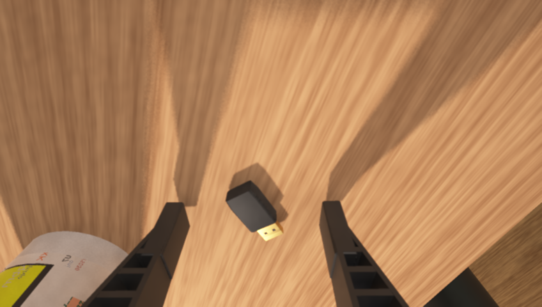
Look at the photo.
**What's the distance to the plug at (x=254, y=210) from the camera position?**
The plug at (x=254, y=210) sits about 12.9 centimeters away.

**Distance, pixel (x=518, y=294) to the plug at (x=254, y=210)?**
Roughly 56.2 centimeters.

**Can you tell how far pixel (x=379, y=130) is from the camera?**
Approximately 11.8 centimeters.

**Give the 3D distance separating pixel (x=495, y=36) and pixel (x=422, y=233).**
It's about 11.2 centimeters.

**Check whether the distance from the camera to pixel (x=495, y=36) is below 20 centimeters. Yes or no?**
Yes.

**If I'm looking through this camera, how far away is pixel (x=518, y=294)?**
I'd say 42.3 centimeters.

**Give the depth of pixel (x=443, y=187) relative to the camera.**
It's about 13.6 centimeters away.

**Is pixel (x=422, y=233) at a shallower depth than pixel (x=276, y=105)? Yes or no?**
No.

